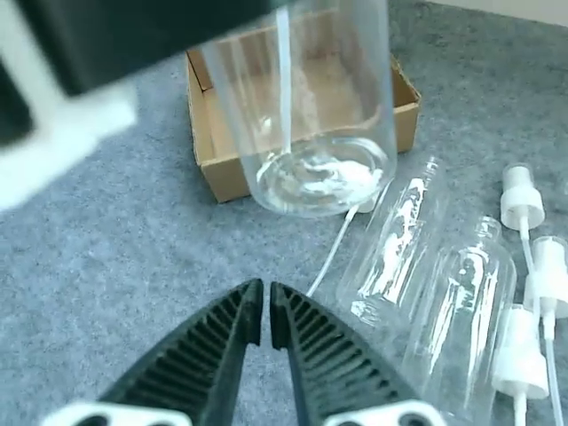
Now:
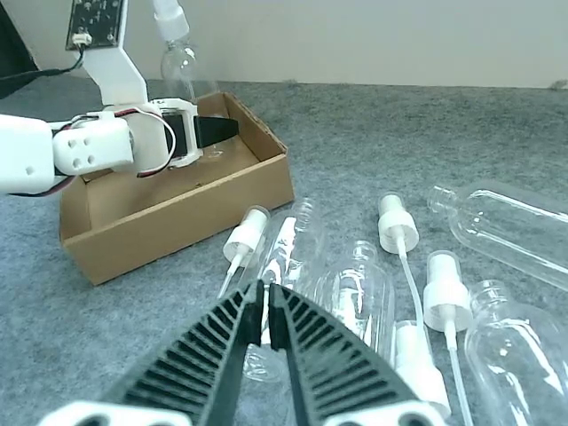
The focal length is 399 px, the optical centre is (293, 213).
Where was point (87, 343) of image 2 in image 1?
[215, 255]
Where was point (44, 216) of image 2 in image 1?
[165, 123]
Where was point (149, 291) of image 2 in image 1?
[268, 218]
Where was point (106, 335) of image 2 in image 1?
[232, 252]
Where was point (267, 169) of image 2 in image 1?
[397, 117]
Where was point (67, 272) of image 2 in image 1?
[192, 183]
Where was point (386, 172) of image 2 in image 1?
[515, 133]
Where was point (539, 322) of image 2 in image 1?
out of view
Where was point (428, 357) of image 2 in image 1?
[535, 342]
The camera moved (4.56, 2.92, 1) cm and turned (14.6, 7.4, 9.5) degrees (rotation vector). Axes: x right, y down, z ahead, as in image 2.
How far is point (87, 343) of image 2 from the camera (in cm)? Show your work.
Same point in image 1: (215, 255)
Lens distortion: small
Corrected for the turn = (215, 255) rotated by (-14.6, -7.4, -9.5) degrees = (170, 385)
Disparity in x = 170 − 87 = 83 px
Pixels from centre = 170 − 293 = -123 px
Depth = (focal length × move right − pixels from centre × move ahead) ÷ disparity = (399 × 4.56 − (-123) × 1) ÷ 83 = (1819.44 − (-123)) ÷ 83 = 1942.44 ÷ 83 = 23.4 cm
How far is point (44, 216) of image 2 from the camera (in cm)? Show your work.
Same point in image 1: (165, 123)
Lens distortion: small
Corrected for the turn = (165, 123) rotated by (-14.6, -7.4, -9.5) degrees = (103, 251)
Disparity in x = 103 − 44 = 59 px
Pixels from centre = 103 − 293 = -190 px
Depth = (focal length × move right − pixels from centre × move ahead) ÷ disparity = (399 × 4.56 − (-190) × 1) ÷ 59 = (1819.44 − (-190)) ÷ 59 = 2009.44 ÷ 59 = 34.1 cm
